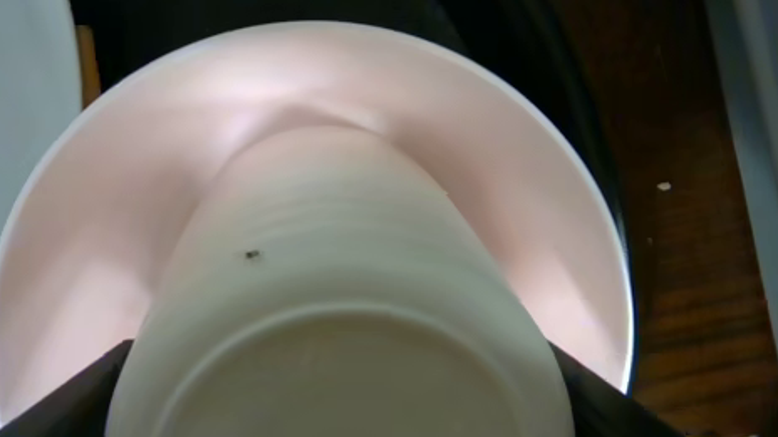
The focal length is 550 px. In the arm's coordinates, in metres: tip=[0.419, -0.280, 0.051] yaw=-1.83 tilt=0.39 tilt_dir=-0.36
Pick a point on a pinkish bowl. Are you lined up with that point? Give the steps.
Pinkish bowl: pixel (302, 72)
Spot straight below the gripper: (332, 367)
Offset right in the image ≈ -0.006 m
Offset up in the image ≈ 0.053 m
Image right, in the arm's axes = (cos(yaw), sin(yaw)) = (cos(-1.83), sin(-1.83)) = (-0.256, -0.967)
Image up, in the arm's axes = (-sin(yaw), cos(yaw)) = (0.967, -0.256)
Move = offset right * image right + offset up * image up = -0.006 * (-0.256, -0.967) + 0.053 * (0.967, -0.256) = (0.053, -0.008) m
Goal = tip + move = (0.419, -0.280) + (0.053, -0.008) = (0.472, -0.288) m
Length of the move = sqrt(0.053^2 + (-0.008)^2) = 0.054 m
Lined up (within 0.02 m)? 0.054 >= 0.02, so no
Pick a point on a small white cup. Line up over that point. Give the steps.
Small white cup: pixel (346, 290)
Spot straight below the gripper: (332, 367)
Offset right in the image ≈ 0.001 m
Offset up in the image ≈ 0.023 m
Image right, in the arm's axes = (cos(yaw), sin(yaw)) = (cos(-1.83), sin(-1.83)) = (-0.256, -0.967)
Image up, in the arm's axes = (-sin(yaw), cos(yaw)) = (0.967, -0.256)
Move = offset right * image right + offset up * image up = 0.001 * (-0.256, -0.967) + 0.023 * (0.967, -0.256) = (0.022, -0.007) m
Goal = tip + move = (0.419, -0.280) + (0.022, -0.007) = (0.441, -0.287) m
Length of the move = sqrt(0.022^2 + (-0.007)^2) = 0.023 m
Lined up already (within 0.02 m)? 0.023 >= 0.02, so no
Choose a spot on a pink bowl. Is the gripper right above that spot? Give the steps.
Pink bowl: pixel (103, 223)
Spot straight below the gripper: (332, 367)
Offset right in the image ≈ -0.047 m
Offset up in the image ≈ 0.023 m
Image right, in the arm's axes = (cos(yaw), sin(yaw)) = (cos(-1.83), sin(-1.83)) = (-0.256, -0.967)
Image up, in the arm's axes = (-sin(yaw), cos(yaw)) = (0.967, -0.256)
Move = offset right * image right + offset up * image up = -0.047 * (-0.256, -0.967) + 0.023 * (0.967, -0.256) = (0.034, 0.040) m
Goal = tip + move = (0.419, -0.280) + (0.034, 0.040) = (0.453, -0.240) m
Length of the move = sqrt(0.034^2 + 0.040^2) = 0.052 m
Lined up (within 0.02 m)? 0.052 >= 0.02, so no
